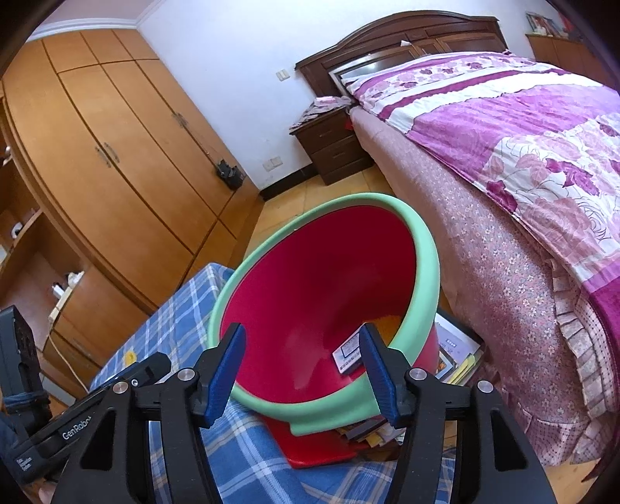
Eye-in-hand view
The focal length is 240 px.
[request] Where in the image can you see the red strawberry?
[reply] I can't spot any red strawberry.
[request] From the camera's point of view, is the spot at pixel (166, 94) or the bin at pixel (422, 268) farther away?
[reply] I'd go with the spot at pixel (166, 94).
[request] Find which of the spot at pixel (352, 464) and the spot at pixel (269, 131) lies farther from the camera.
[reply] The spot at pixel (269, 131) lies farther out.
